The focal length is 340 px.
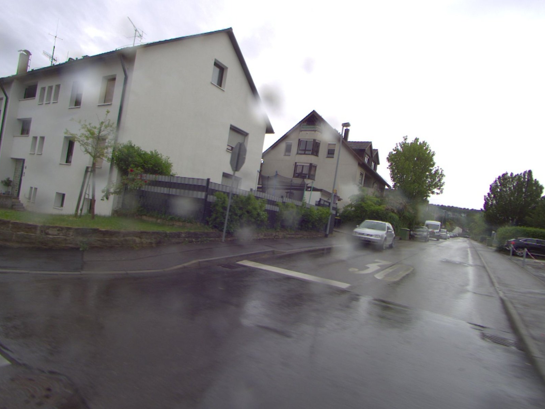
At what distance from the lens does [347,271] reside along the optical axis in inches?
371

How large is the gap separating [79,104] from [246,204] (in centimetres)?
1127

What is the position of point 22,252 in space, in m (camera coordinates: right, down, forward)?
(-5.15, 0.94, 6.72)

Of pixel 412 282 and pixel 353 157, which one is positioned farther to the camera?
pixel 353 157

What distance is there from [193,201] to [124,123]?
18.0 feet

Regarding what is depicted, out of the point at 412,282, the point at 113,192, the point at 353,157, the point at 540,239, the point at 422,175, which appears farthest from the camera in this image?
the point at 422,175

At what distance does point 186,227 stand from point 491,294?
8.82 m

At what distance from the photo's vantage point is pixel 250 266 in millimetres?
8594

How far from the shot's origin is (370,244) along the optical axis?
17.3m

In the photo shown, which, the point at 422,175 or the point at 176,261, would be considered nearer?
the point at 176,261

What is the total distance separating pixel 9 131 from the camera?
19.3 m

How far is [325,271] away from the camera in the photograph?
29.7 ft

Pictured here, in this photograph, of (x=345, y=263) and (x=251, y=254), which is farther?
(x=345, y=263)

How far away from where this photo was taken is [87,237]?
7.34 meters

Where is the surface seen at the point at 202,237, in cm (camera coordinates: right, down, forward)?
(-208, 93, 990)

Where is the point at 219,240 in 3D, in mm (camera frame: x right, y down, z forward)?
(-1687, 1112, 10579)

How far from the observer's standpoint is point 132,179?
39.6ft

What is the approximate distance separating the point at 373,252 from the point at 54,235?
14.1m

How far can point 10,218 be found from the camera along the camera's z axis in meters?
7.11

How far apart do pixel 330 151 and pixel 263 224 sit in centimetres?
3238

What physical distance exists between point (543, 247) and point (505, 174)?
33512 millimetres

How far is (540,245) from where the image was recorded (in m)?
27.2

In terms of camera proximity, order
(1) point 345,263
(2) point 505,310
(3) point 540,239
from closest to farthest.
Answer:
(2) point 505,310 → (1) point 345,263 → (3) point 540,239
